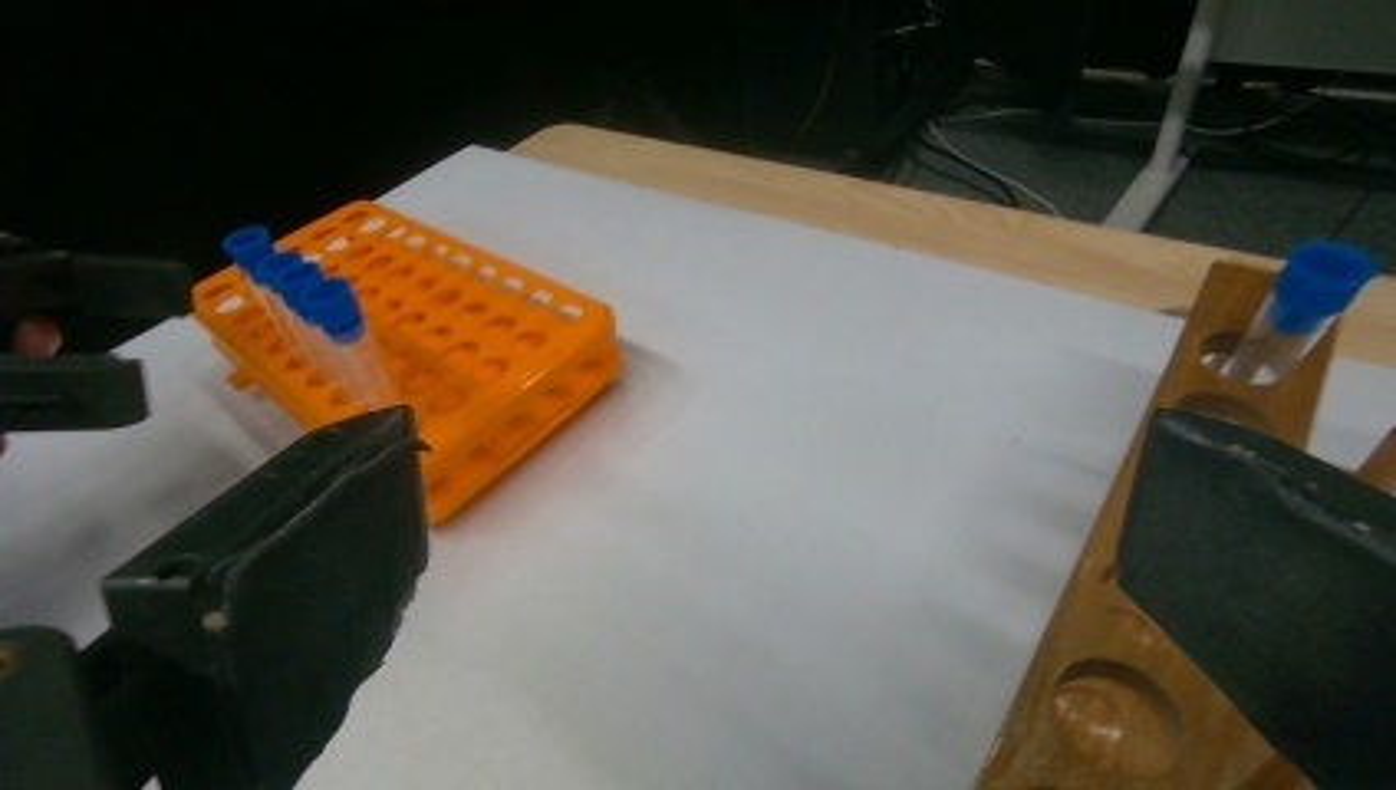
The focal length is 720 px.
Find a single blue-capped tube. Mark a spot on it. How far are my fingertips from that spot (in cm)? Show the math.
Where the fingertips would meet: at (753, 436), depth ≈ 11.2 cm
Single blue-capped tube: at (1292, 324), depth ≈ 17.6 cm
Ahead = object depth − fingertip depth = 17.6 − 11.2 = 6.4 cm
Right of the fingertips ≈ 13.8 cm
Down from the fingertips ≈ -2.4 cm
Distance = √(ahead² + right² + down²) = √(6.4² + 13.8² + (-2.4)²) = 15.4 cm
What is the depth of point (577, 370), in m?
0.333
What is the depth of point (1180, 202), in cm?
144.8
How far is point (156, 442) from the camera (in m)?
0.387
